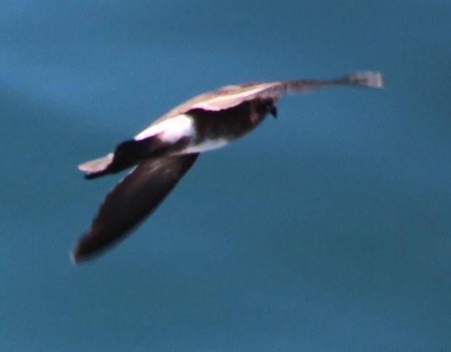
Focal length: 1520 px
is the bird located at 182,150 further away than 2.4 metres from cam -> Nope
From where this photo was taken, how far away is the spot at 92,247? (in metres) A rough figure will do. -> 1.17 metres
Does the gap between the lens and the spot at 190,127 exceed 2.8 metres? -> Nope
Can you tell how far the spot at 202,128 is from the camera? (in metres) A rough figure will do. -> 1.18 metres
Estimate how far from the lens the spot at 147,191 is. (in metres) A rough figure will do. -> 1.24 metres
In three-dimensional space, how far apart are the spot at 147,191 and the bird located at 182,150? (in metres) A rough figure will do. -> 0.07 metres
